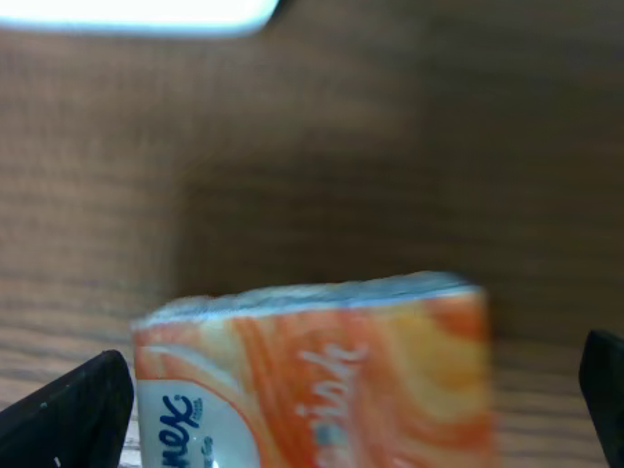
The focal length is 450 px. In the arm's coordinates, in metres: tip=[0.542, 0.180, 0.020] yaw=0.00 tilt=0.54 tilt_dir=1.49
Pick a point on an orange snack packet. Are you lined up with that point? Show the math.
Orange snack packet: at (303, 376)
Spot straight below the gripper: (343, 382)
Error right in the picture ≈ -0.008 m
Error up in the picture ≈ 0.003 m
Picture right, in the arm's axes = (cos(yaw), sin(yaw)) = (cos(0.00), sin(0.00)) = (1.000, 0.000)
Picture up, in the arm's axes = (-sin(yaw), cos(yaw)) = (0.000, 1.000)
Move = error right × picture right + error up × picture up = -0.008 × (1.000, 0.000) + 0.003 × (0.000, 1.000) = (-0.008, 0.003) m
New position = tip + move = (0.542, 0.180) + (-0.008, 0.003) = (0.534, 0.183) m
Distance to move = √((-0.008)² + 0.003²) = 0.009 m
Lined up (within 0.02 m)? 0.009 < 0.02, so yes
